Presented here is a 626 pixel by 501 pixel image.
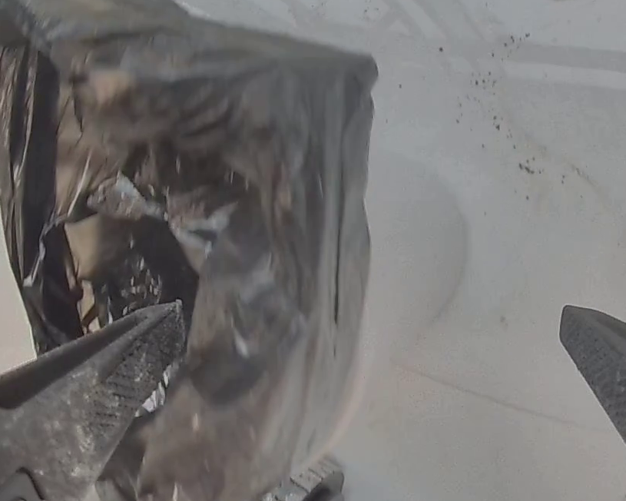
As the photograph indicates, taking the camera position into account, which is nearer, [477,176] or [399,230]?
[477,176]

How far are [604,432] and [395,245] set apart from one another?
27.1 cm

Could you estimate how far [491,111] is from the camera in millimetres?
331

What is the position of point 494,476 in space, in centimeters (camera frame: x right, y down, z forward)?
(17.1, 24.1, 37.8)

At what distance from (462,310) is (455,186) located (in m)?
0.119

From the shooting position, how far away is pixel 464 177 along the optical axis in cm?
35.6

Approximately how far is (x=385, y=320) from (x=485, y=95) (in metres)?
0.249

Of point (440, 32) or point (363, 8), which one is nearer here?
point (440, 32)

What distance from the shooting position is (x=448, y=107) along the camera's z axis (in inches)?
13.94

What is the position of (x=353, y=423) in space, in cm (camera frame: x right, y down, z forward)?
(4.2, 20.2, 46.9)

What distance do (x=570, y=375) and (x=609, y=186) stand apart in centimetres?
17.3

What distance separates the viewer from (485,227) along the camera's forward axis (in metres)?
0.351

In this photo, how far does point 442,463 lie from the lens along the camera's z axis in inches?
16.16

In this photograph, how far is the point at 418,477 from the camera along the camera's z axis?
1.409 feet

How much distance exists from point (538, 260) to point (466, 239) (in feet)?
0.227

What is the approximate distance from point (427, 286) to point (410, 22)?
0.276 m

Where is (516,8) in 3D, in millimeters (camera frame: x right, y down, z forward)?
(193, -220, 296)

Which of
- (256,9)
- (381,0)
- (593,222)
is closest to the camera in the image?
(593,222)

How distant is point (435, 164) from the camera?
0.371 meters

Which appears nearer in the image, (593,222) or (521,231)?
(593,222)

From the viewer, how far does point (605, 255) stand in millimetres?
292

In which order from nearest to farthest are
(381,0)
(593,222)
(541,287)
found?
(593,222), (541,287), (381,0)

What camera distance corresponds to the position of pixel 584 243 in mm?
301
